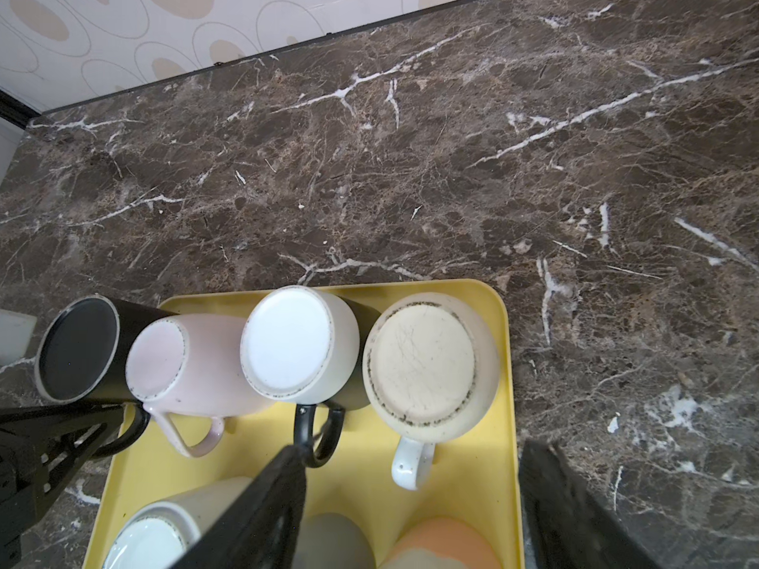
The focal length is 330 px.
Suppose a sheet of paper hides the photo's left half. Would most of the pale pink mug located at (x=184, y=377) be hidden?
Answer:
Yes
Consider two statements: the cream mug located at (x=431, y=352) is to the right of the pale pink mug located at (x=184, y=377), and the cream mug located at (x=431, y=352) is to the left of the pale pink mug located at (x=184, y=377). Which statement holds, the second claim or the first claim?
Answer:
The first claim
